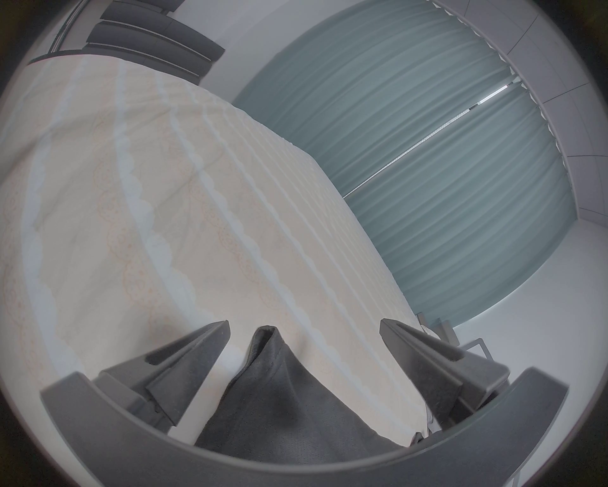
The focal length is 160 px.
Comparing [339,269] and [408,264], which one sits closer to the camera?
[339,269]

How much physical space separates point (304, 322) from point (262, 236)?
99 mm

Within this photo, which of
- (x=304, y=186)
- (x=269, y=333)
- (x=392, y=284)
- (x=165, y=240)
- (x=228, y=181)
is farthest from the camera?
(x=392, y=284)

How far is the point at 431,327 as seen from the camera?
1286 millimetres

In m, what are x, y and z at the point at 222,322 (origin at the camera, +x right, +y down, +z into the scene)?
(-0.048, 0.046, 0.085)

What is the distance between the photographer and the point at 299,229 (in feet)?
0.83

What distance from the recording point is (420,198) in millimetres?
1077

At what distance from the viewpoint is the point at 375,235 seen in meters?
1.28

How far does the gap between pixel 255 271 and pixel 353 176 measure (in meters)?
1.29

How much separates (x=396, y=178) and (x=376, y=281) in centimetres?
99.3

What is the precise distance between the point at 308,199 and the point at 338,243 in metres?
0.12

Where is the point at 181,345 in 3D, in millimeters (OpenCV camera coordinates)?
(-53, 44, 54)

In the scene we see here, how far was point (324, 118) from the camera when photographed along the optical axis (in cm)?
116.9

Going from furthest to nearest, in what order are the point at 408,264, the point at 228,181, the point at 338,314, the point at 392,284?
1. the point at 408,264
2. the point at 392,284
3. the point at 338,314
4. the point at 228,181

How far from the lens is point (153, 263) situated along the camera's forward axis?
76mm

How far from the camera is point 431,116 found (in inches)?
33.78

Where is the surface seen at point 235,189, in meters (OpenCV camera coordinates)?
(-0.079, -0.062, 0.179)

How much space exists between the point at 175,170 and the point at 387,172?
1.35 metres

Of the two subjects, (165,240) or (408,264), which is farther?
(408,264)

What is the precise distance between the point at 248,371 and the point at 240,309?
43mm

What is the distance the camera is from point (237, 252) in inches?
5.32

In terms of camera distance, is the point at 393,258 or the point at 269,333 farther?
the point at 393,258

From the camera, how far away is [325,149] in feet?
4.07
